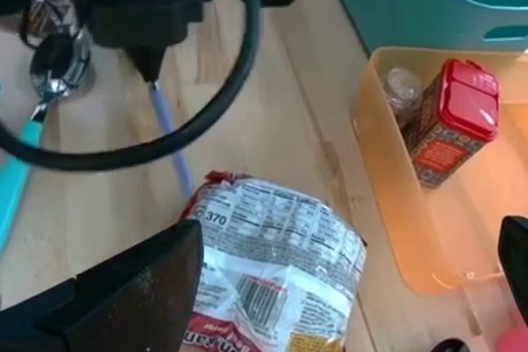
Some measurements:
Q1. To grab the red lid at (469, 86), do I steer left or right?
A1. Right.

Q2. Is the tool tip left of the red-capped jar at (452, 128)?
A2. Yes.

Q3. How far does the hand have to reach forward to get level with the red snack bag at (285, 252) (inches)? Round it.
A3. 5 in.

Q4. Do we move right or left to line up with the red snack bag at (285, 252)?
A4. Left.

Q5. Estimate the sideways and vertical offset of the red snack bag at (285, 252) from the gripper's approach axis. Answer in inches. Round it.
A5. Left by 1 in, down by 3 in.

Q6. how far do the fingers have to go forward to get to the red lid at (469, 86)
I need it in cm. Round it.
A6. 23 cm.

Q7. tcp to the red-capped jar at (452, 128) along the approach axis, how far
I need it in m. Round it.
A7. 0.21 m.

